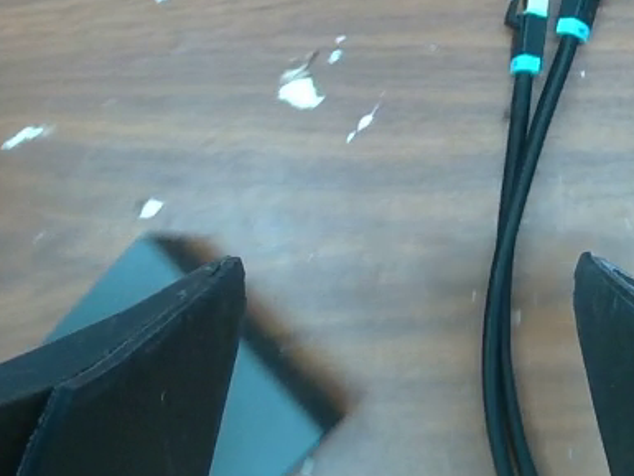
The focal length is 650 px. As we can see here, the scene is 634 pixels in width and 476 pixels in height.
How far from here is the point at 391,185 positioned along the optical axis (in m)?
0.25

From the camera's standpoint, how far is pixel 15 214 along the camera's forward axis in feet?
0.98

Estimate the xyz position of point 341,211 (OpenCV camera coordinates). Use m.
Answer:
(0.010, -0.010, 0.252)

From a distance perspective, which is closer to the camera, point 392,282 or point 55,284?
point 392,282

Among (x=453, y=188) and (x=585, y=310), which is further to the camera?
(x=453, y=188)

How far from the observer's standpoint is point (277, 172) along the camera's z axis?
0.26 meters

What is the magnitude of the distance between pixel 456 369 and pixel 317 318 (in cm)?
5.7

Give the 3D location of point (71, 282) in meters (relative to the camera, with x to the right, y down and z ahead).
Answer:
(-0.101, 0.018, 0.289)

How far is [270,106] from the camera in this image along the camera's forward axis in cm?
26.3

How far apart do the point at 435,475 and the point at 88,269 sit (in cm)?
16.3

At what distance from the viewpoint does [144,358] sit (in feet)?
0.33

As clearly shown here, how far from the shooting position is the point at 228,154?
268mm

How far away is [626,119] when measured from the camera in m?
0.22

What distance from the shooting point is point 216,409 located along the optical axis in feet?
0.44

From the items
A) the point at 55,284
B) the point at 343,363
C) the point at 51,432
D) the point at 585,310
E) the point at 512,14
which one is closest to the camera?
the point at 51,432

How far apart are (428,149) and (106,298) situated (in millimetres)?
132

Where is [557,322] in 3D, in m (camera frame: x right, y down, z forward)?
(0.086, 0.030, 0.226)

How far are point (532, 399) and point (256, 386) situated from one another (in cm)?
9.8

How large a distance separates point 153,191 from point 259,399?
3.89 inches

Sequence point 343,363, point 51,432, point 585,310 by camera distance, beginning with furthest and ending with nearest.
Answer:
point 343,363, point 585,310, point 51,432

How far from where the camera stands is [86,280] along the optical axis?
286 mm

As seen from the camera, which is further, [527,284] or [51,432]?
[527,284]

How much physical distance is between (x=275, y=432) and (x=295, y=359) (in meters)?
0.03
